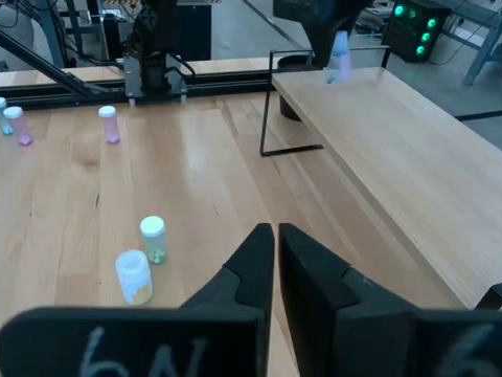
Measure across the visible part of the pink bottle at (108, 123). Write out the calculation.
Physical span ≈ 6.7 cm
Endpoints: (106, 106), (111, 143)
Apparent span = sqrt((111 - 106)^2 + (143 - 106)^2) = 37 px
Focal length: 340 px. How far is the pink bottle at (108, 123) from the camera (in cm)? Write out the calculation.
Depth = focal length * physical span / apparent span = 340 * 6.7 / 37 = 61.6 cm
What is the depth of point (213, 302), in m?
0.061
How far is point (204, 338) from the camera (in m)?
0.034
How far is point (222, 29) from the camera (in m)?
3.523
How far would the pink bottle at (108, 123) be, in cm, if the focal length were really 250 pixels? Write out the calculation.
Depth = focal length * physical span / apparent span = 250 * 6.7 / 37 = 45.3 cm
